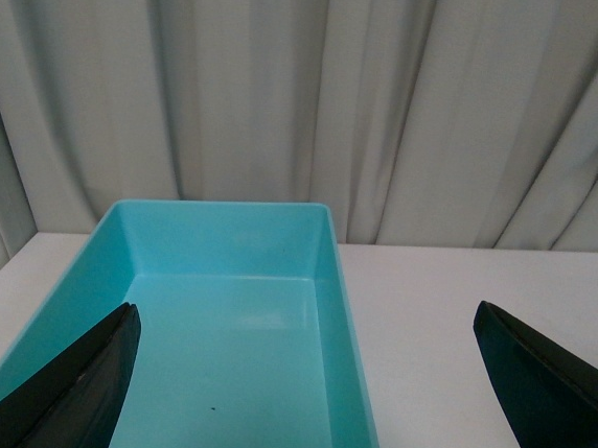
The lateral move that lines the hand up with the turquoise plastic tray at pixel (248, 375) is 2cm left.
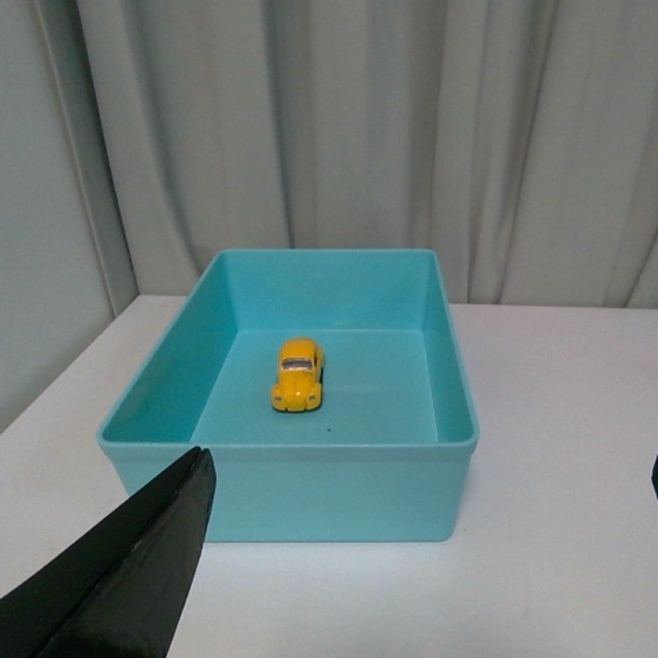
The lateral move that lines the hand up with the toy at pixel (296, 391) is 8cm left.
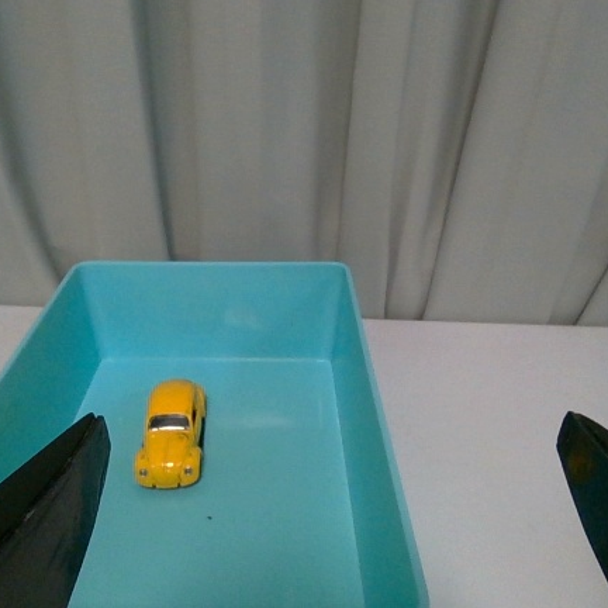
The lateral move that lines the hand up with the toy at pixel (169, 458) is 8cm left.
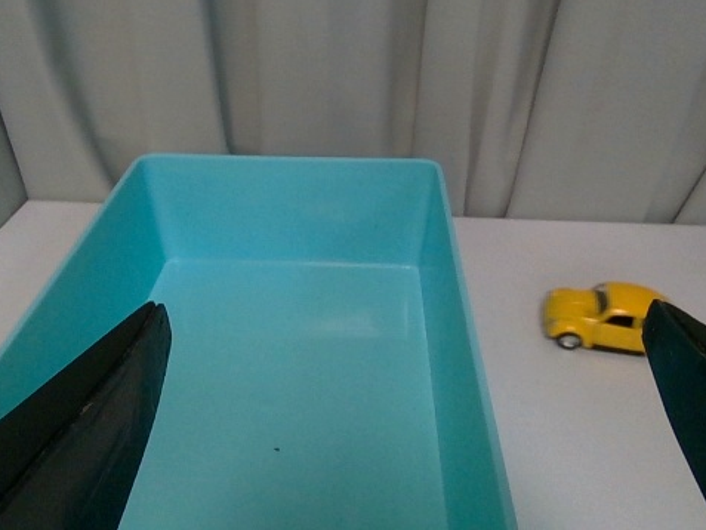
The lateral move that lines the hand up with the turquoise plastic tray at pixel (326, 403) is 2cm left.
